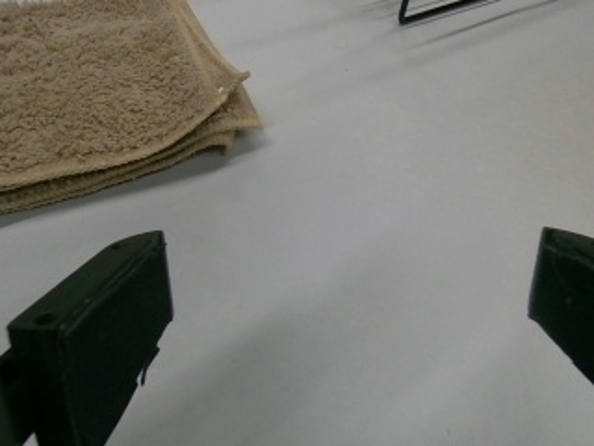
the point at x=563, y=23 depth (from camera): 30.4 cm
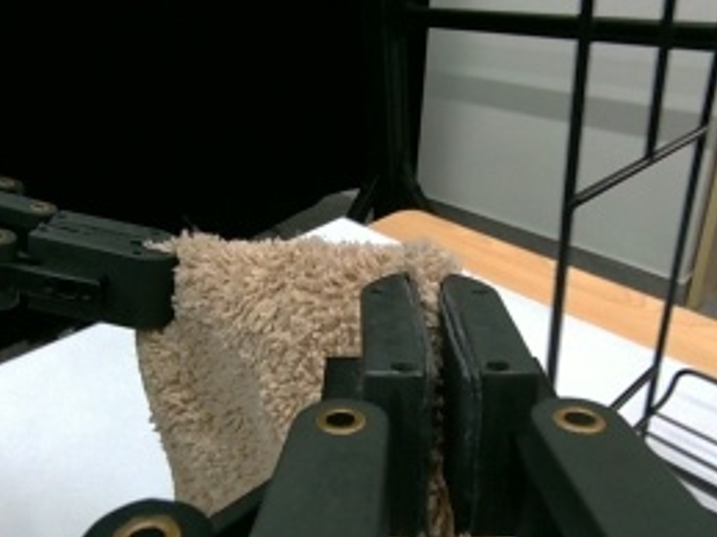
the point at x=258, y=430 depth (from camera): 14.9 cm
